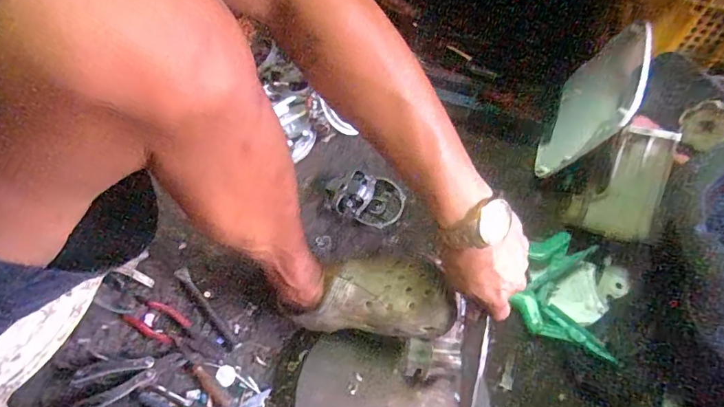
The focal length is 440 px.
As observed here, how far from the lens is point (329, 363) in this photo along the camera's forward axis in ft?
2.100

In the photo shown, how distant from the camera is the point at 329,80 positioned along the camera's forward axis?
13.31 inches

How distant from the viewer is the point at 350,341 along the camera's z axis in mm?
649

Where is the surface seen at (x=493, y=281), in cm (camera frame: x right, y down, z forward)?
(12.4, 7.3, 41.3)

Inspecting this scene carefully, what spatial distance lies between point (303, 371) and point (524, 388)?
32.3 cm

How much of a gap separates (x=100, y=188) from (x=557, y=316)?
0.580 m

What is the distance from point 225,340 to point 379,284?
0.279 metres

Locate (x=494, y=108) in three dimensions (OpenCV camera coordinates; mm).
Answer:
(262, -188, 863)

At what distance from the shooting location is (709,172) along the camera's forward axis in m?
0.521

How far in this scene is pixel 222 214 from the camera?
36.0 centimetres

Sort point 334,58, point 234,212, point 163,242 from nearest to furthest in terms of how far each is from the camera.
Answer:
1. point 334,58
2. point 234,212
3. point 163,242

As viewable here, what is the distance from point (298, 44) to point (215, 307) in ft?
1.622

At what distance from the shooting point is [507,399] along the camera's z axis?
24.90 inches

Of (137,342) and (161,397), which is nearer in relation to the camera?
(161,397)

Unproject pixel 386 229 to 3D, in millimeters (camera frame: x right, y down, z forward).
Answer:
(41, 45, 746)

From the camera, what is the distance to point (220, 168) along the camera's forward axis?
1.038 ft

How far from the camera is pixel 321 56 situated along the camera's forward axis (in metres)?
0.322

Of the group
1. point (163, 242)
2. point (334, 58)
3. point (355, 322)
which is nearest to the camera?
point (334, 58)

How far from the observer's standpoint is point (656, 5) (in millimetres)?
640

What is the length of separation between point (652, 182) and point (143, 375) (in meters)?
0.756

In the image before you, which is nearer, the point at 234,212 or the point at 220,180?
the point at 220,180

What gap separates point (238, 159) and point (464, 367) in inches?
14.27

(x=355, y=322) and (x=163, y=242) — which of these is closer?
(x=355, y=322)
